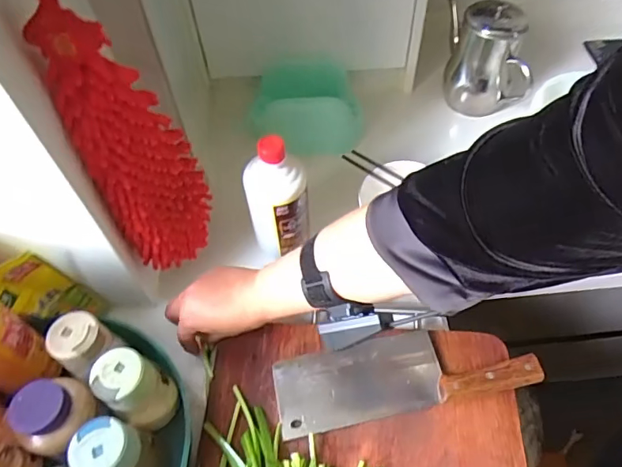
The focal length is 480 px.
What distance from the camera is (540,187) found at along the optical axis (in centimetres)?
27.0

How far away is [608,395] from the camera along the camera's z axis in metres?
1.213

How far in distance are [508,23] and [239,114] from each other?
48.2 cm

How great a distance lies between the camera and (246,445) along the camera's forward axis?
50.9cm

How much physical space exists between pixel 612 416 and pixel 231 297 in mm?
1182

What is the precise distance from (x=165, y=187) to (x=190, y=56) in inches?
14.78

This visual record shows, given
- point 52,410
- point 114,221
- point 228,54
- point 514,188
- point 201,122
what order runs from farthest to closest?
point 228,54 → point 201,122 → point 114,221 → point 52,410 → point 514,188

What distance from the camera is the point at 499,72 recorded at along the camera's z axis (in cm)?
76.6

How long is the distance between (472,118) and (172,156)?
544mm

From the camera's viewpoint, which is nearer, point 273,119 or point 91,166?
point 91,166

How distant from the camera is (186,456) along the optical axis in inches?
19.52

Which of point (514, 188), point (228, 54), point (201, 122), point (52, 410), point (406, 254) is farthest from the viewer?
point (228, 54)

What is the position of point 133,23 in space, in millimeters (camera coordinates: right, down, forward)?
(-195, -231, 548)

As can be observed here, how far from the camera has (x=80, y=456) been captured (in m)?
0.418

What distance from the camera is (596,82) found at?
240 mm

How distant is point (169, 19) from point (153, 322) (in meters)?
0.460

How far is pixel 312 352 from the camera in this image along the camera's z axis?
1.860 feet

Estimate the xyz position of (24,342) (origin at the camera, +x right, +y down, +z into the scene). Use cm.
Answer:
(-27.9, 10.7, 49.2)

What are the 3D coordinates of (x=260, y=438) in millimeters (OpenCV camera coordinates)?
(-53, 217, 513)

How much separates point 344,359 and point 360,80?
20.01 inches

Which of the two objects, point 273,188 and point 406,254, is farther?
point 273,188

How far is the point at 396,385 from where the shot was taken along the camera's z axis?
54.3cm

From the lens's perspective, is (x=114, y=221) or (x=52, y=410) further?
(x=114, y=221)
